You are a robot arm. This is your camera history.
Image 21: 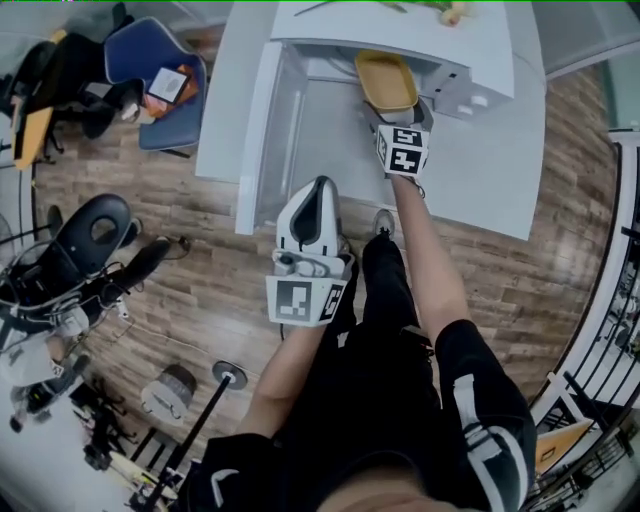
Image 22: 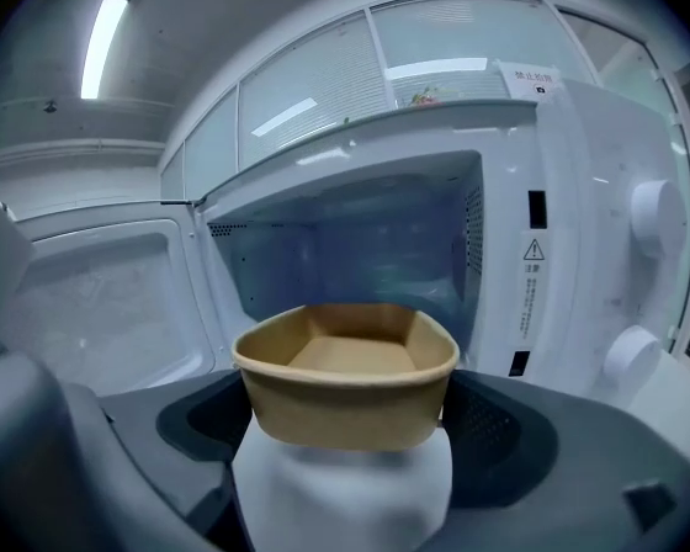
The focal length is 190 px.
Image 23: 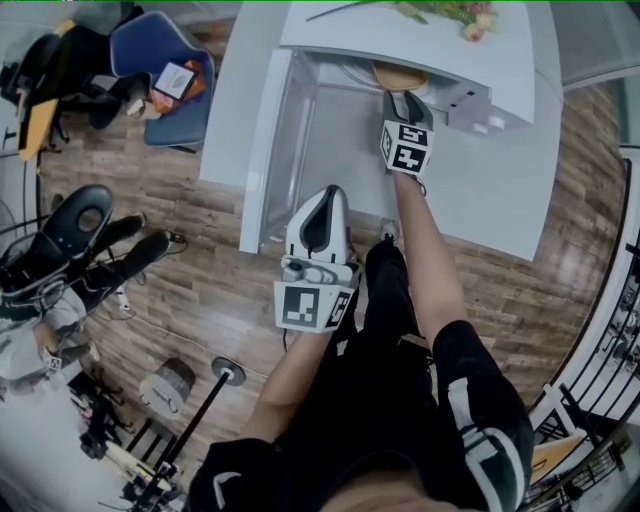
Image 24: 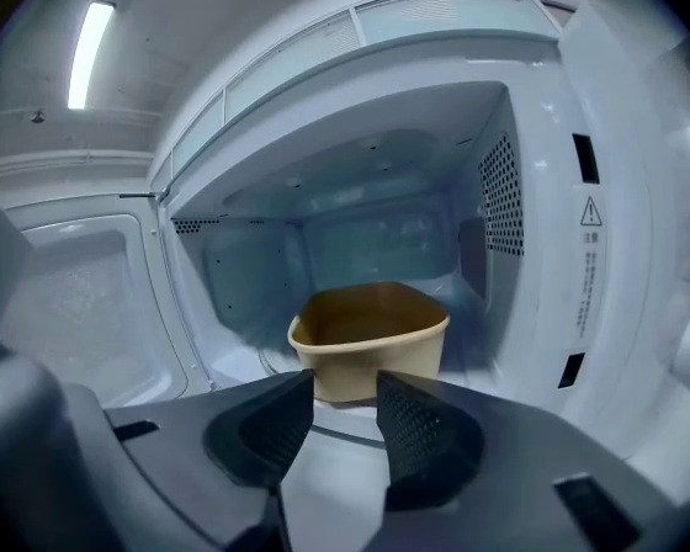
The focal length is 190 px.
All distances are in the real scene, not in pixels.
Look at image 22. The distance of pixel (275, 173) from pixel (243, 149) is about 1548 mm.
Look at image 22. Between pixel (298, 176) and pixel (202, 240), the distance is 178 mm.
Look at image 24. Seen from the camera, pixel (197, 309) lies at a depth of 200 mm.
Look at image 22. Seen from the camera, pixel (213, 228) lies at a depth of 228 mm.
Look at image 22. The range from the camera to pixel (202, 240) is 222 mm.
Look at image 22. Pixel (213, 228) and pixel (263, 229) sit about 103 mm from each other.
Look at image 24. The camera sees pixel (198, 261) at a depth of 207 mm.
